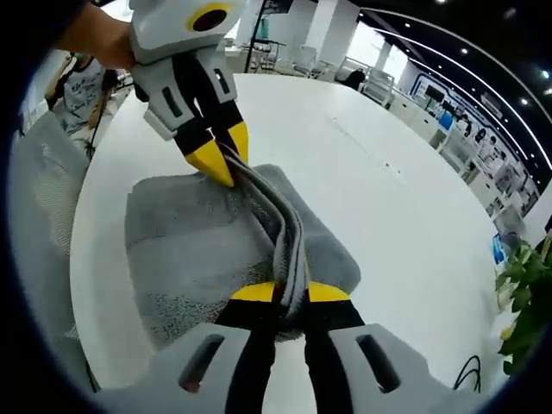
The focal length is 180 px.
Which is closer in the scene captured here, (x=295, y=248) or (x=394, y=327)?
(x=295, y=248)

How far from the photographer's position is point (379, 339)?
0.046 metres

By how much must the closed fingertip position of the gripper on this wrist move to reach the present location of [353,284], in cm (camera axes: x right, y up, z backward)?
(5.6, -2.7, -3.2)

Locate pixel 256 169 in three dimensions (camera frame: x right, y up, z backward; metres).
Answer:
(-0.038, 0.043, -0.237)

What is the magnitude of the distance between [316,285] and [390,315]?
0.139m

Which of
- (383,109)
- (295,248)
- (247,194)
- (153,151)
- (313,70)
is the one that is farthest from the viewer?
(313,70)

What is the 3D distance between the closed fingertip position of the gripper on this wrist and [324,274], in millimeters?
34

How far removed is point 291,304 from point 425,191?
1.392 feet

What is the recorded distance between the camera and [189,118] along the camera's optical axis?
0.113 meters

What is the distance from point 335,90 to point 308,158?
69.3 centimetres

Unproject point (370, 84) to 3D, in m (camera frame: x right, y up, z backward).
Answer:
(1.300, 1.797, -2.145)

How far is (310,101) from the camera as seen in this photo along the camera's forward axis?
1.683 ft

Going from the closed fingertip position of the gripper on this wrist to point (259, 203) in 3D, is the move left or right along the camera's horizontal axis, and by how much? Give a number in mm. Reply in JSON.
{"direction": "left", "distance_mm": 34}

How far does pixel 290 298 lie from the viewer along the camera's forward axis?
8.8 cm

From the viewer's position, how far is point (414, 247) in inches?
8.76

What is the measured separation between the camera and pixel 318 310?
7.4cm

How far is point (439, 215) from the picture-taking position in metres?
0.296

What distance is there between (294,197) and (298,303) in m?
0.143

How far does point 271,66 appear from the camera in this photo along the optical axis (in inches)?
96.74

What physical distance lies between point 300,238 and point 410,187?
334mm

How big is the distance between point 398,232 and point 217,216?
24.7 centimetres

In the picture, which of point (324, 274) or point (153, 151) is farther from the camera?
point (153, 151)

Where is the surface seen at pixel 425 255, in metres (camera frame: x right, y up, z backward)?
(0.221, -0.085, -0.216)

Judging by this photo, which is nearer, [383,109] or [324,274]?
[324,274]

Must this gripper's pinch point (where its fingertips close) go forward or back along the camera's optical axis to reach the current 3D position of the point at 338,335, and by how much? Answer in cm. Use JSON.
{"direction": "back", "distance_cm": 7.3}

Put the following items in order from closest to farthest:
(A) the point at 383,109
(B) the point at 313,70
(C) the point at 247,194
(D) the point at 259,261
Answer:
(D) the point at 259,261
(C) the point at 247,194
(A) the point at 383,109
(B) the point at 313,70

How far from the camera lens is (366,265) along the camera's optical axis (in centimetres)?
18.9
